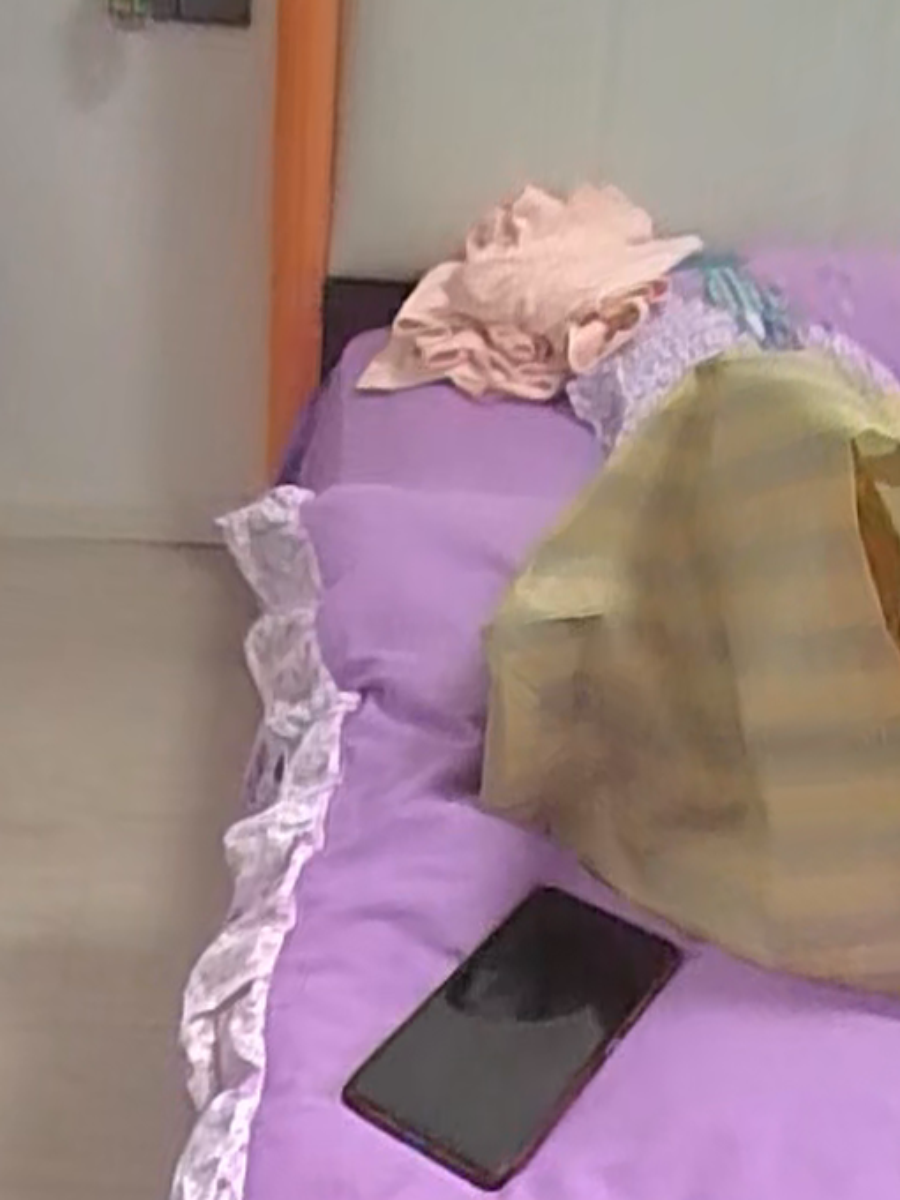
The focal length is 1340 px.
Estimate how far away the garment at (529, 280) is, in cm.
159.5
